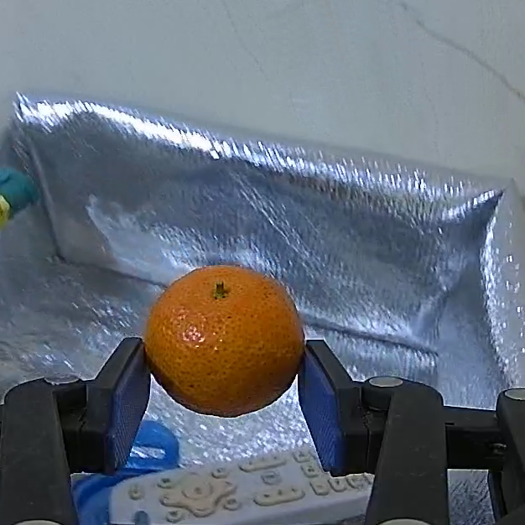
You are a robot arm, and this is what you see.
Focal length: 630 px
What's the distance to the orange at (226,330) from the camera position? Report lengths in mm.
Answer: 126 millimetres from the camera.
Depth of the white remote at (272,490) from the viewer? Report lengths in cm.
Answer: That's 24.8 centimetres.
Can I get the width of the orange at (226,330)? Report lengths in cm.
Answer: Just about 3.3 centimetres.
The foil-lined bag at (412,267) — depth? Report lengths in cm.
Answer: Close to 30.5 centimetres.
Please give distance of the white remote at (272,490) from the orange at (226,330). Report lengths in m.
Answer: Looks like 0.156 metres.
